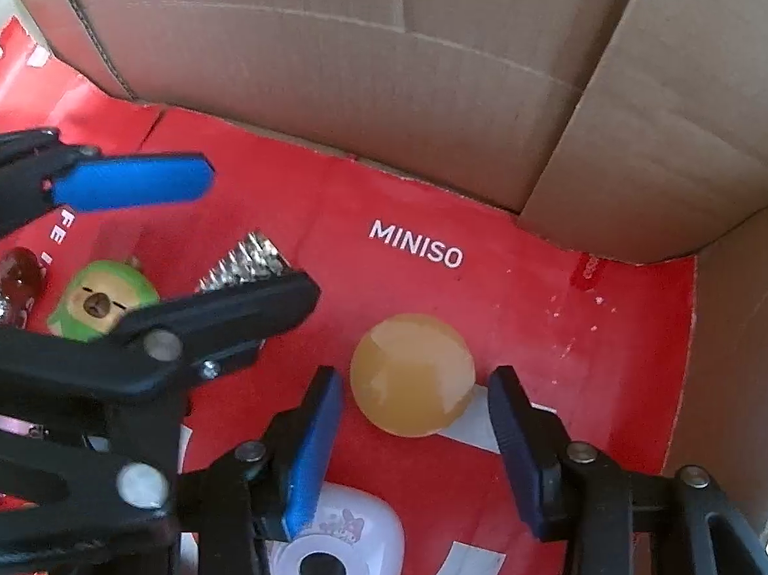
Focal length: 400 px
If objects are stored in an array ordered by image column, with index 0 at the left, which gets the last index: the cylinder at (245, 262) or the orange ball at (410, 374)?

The orange ball

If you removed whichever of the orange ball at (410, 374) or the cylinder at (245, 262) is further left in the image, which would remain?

The orange ball

